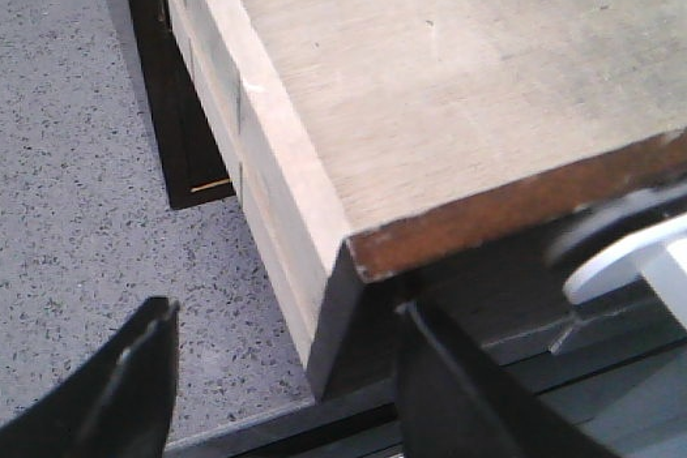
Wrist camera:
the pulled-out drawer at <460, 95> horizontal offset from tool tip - right by 2.5in
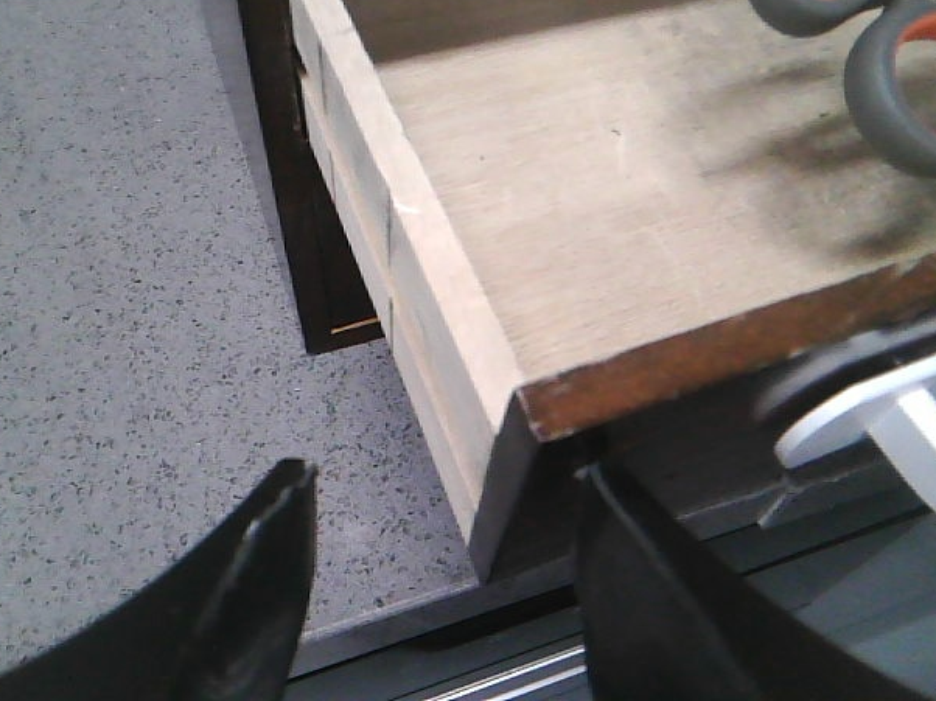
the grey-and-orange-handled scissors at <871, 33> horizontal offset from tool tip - right by 4.1in
